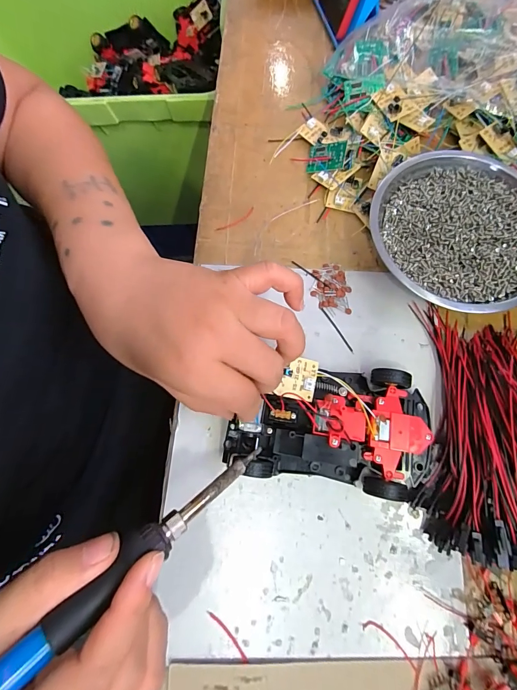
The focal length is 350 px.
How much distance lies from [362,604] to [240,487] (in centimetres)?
10.9

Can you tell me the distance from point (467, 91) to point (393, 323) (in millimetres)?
238

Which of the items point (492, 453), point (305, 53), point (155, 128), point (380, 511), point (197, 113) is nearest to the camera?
point (492, 453)

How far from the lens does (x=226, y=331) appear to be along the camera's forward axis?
187mm

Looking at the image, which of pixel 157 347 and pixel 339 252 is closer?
pixel 157 347

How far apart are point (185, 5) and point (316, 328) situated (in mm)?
750

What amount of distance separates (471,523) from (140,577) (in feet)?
0.665

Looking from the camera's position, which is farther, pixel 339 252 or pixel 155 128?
pixel 155 128

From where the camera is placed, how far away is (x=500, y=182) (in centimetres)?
27.0

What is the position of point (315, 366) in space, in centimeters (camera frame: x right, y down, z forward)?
(4.3, 1.3, 25.8)

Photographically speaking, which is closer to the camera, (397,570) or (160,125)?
(397,570)

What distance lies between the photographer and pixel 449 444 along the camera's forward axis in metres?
0.253

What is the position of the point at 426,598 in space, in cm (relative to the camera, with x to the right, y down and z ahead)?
(11.4, 16.5, 24.9)

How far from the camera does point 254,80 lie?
0.361m

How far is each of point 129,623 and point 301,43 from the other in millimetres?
521

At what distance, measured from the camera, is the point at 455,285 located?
0.260 metres

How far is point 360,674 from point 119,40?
99.7cm

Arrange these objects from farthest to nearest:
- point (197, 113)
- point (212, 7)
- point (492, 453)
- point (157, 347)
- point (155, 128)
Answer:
point (212, 7) > point (155, 128) > point (197, 113) > point (492, 453) > point (157, 347)

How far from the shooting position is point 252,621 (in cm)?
25.5

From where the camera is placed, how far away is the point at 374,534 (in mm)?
260

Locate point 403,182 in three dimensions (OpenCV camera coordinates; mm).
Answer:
(129, -147, 284)

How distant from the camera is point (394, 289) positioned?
29.6 cm

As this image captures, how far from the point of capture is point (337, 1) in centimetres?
42.4
